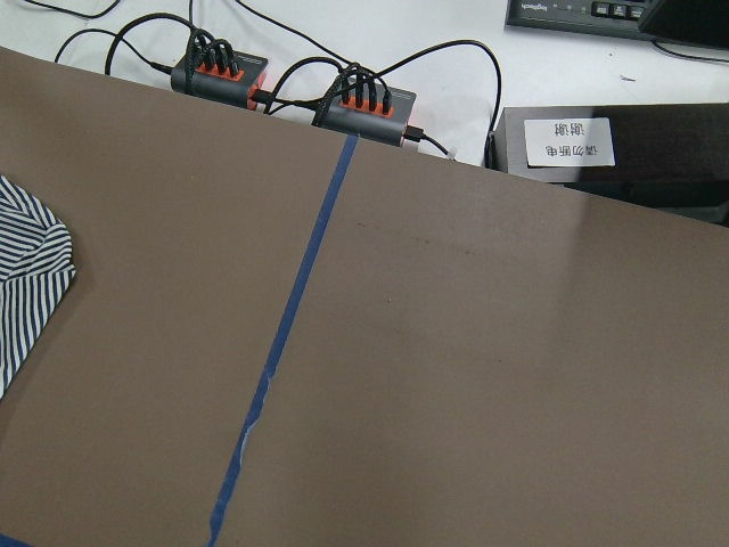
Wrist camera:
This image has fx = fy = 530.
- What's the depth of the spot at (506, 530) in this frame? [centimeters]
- About 38.7 centimeters.
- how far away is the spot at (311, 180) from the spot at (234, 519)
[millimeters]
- About 281 millimeters.
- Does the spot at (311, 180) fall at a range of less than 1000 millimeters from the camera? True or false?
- True.
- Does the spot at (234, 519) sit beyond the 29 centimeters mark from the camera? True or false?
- True.
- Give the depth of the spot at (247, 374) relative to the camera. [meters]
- About 0.425 meters.
